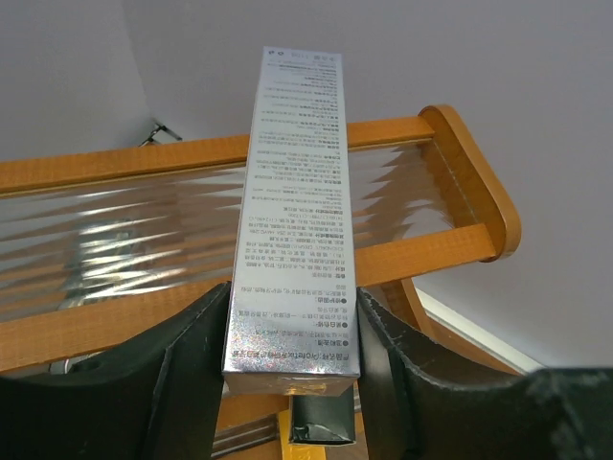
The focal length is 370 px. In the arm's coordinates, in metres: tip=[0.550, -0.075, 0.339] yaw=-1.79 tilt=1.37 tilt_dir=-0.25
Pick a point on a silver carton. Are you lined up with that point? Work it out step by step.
Silver carton: at (292, 321)
Where the gripper would land if it went straight down: (292, 294)
Error right in the picture ≈ -0.002 m
Error up in the picture ≈ -0.017 m
Picture right, in the arm's axes = (cos(yaw), sin(yaw)) = (cos(-1.79), sin(-1.79)) = (-0.217, -0.976)
Picture up, in the arm's axes = (-sin(yaw), cos(yaw)) = (0.976, -0.217)
Move = error right × picture right + error up × picture up = -0.002 × (-0.217, -0.976) + (-0.017) × (0.976, -0.217) = (-0.016, 0.006) m
Goal = tip + move = (0.550, -0.075) + (-0.016, 0.006) = (0.534, -0.069) m
Distance to move = √((-0.016)² + 0.006²) = 0.017 m
Lined up (within 0.02 m)? 0.017 < 0.02, so yes
